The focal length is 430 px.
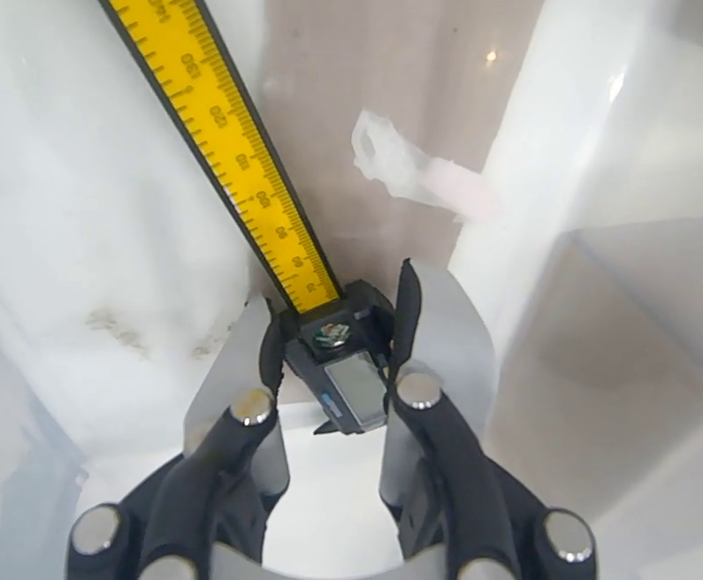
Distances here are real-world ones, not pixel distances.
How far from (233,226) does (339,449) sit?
126mm

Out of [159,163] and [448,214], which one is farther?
[448,214]

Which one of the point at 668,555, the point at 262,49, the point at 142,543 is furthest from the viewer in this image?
the point at 668,555

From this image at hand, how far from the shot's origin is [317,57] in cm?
8.7

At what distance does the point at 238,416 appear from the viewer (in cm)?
8.3

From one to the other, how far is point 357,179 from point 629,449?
0.345 feet

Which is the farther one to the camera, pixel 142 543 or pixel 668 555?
pixel 668 555

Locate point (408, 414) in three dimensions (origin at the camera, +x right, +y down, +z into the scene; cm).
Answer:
(1.1, 2.4, 8.0)

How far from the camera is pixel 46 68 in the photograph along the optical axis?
0.076 metres

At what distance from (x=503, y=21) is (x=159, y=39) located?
6.9 cm

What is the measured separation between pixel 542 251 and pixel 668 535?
86 millimetres

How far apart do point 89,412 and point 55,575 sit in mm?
55

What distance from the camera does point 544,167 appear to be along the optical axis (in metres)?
0.118

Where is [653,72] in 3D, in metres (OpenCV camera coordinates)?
(0.072, -0.052, 0.101)

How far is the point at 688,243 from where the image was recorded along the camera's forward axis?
0.318ft

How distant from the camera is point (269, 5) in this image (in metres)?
0.079

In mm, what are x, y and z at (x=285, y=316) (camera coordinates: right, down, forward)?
(-18, 7, 117)

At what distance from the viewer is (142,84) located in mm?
83

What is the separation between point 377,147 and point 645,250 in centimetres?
7.3

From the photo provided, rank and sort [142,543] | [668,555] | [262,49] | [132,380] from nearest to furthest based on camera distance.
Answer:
[142,543]
[262,49]
[668,555]
[132,380]

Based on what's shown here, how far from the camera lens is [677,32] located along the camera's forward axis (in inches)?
3.69

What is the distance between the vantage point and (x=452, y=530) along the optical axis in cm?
6.3

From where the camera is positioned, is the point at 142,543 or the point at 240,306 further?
the point at 240,306
